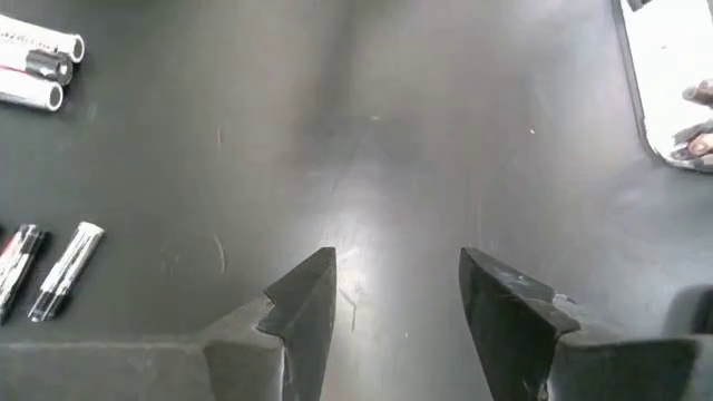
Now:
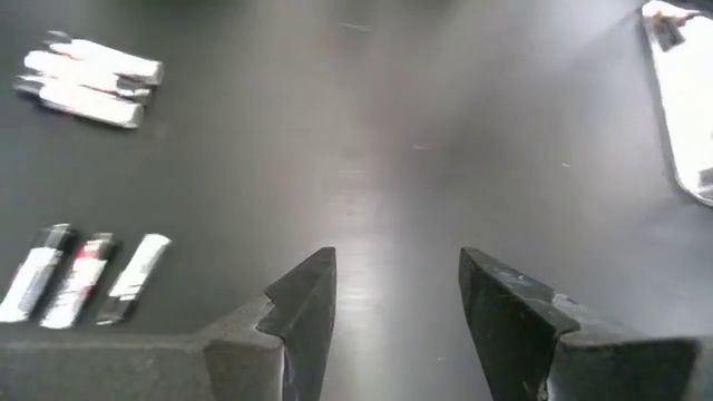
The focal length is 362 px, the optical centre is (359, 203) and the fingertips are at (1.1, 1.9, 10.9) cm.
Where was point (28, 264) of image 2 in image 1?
out of view
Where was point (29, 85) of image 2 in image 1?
out of view
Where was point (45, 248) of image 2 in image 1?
out of view
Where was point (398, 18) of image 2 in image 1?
out of view
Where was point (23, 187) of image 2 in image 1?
out of view
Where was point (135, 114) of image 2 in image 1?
[53, 94]
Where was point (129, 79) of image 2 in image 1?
[47, 56]
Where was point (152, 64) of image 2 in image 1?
[70, 37]
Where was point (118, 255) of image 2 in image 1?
[47, 247]
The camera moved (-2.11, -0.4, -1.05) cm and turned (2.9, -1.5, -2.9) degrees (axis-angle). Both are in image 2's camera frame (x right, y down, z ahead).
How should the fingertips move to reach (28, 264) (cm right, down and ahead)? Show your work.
Same point in image 1: out of view, so can't triangulate
Depth: about 16.0 cm
Right of the camera: about -14.8 cm
Down from the camera: about 2.7 cm
From the fingertips = (right, down, depth) - fingertips = (-14.8, 2.7, 16.0) - (1.1, 1.9, 10.9) = (-15.9, 0.8, 5.1) cm
Between the fingers? no
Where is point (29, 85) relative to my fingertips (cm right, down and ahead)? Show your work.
Same point in image 1: out of view, so can't triangulate
Depth: about 18.0 cm
Right of the camera: about -16.6 cm
Down from the camera: about -5.9 cm
From the fingertips = (right, down, depth) - fingertips = (-16.6, -5.9, 18.0) - (1.1, 1.9, 10.9) = (-17.7, -7.8, 7.1) cm
Between the fingers? no
